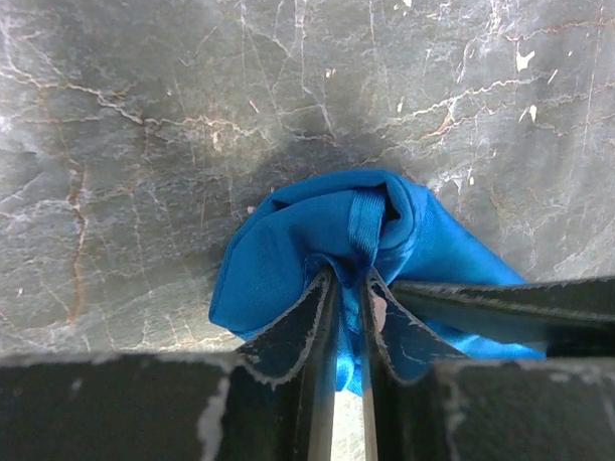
[request] fingertips—the cloth at column 355, row 219 distance in millimetres? Leave out the unit.
[reply] 25
